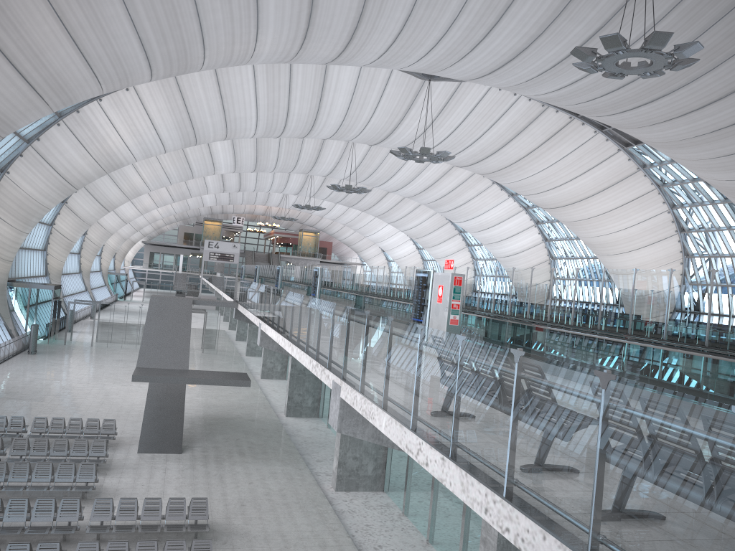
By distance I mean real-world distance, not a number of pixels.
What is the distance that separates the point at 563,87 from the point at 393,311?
53.4ft

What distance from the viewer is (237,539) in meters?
15.2

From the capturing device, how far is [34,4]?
775 inches

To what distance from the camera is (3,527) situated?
13.7 metres

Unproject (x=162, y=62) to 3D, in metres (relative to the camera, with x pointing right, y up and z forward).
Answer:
(-7.97, 8.31, 24.77)

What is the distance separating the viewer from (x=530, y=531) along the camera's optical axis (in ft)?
13.6

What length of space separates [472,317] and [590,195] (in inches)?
1410

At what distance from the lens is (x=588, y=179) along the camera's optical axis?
154 ft

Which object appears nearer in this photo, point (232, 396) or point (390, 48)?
point (390, 48)

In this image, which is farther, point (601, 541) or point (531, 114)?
point (531, 114)

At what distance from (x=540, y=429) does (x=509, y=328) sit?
33.4ft

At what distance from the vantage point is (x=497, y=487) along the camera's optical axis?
15.1 feet

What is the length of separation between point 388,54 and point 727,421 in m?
27.7

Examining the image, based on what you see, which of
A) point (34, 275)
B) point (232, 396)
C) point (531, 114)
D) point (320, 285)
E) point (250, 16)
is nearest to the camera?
point (250, 16)

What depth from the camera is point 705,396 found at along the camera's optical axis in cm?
876

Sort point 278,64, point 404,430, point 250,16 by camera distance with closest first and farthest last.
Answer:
point 404,430 → point 250,16 → point 278,64

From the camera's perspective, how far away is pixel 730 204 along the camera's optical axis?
139 ft

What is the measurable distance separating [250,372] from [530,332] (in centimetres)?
2930

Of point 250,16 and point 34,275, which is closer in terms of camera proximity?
point 250,16

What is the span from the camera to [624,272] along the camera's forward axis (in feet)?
42.4

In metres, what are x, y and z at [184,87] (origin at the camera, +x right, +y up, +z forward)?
(-10.63, 10.96, 37.04)

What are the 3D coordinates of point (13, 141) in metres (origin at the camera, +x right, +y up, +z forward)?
(-18.91, 7.14, 33.97)

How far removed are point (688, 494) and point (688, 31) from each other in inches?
1092
